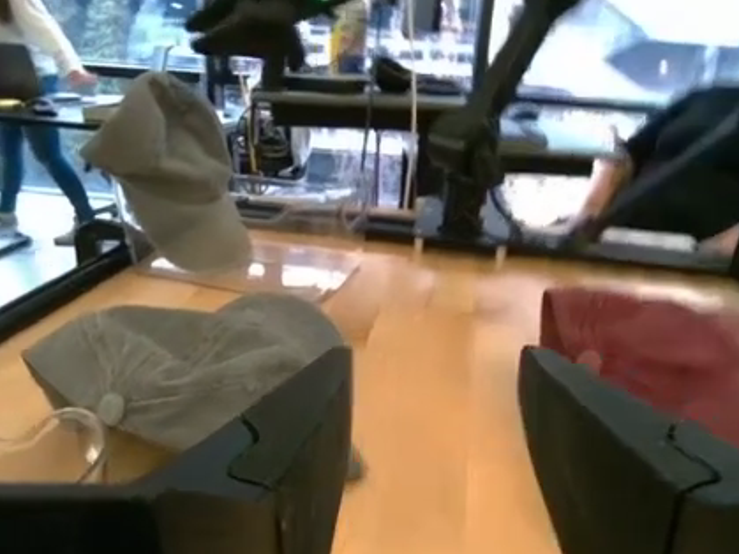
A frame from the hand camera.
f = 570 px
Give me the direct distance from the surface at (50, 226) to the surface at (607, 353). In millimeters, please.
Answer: ~3508 millimetres.
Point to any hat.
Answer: (177, 170)
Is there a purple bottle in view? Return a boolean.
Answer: False
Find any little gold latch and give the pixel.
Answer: Little gold latch not found.
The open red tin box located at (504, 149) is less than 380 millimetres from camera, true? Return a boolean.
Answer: Open red tin box not found.
